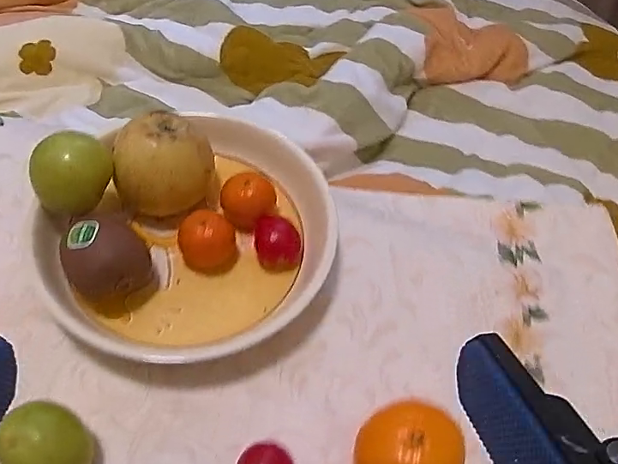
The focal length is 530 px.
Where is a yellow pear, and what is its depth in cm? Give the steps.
Position in the image: (163, 162)
Endpoints: (162, 111), (166, 218)
Apparent size = sqrt((166 - 162)^2 + (218 - 111)^2) = 107 px
True size: about 7.2 cm
Distance = focal length * true size / apparent size = 530 * 7.2 / 107 = 35.7 cm
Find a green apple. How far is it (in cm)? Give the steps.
Position in the image: (71, 171)
Endpoints: (71, 130), (71, 218)
Apparent size = 218 - 130 = 88 px
True size: about 5.6 cm
Distance = focal length * true size / apparent size = 530 * 5.6 / 88 = 33.7 cm
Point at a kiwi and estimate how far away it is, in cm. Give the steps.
Position in the image: (105, 256)
Endpoints: (90, 216), (121, 301)
Apparent size = sqrt((121 - 90)^2 + (301 - 216)^2) = 90 px
True size: about 5.5 cm
Distance = focal length * true size / apparent size = 530 * 5.5 / 90 = 32.4 cm
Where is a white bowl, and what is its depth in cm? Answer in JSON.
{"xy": [314, 205], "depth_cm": 35.3}
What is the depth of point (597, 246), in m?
0.336
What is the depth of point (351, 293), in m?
0.333
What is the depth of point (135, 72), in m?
0.797
